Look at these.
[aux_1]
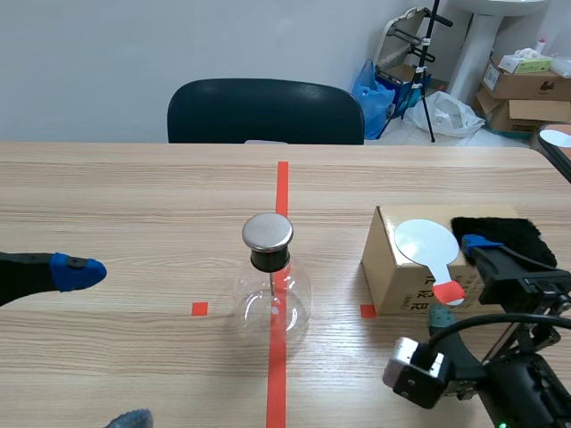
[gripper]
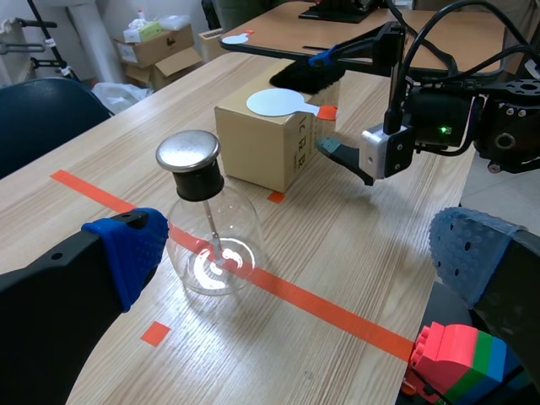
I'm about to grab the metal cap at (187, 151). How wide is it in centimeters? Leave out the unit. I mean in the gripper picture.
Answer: 4.0
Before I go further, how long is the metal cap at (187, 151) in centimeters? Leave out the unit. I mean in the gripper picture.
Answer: 5.7
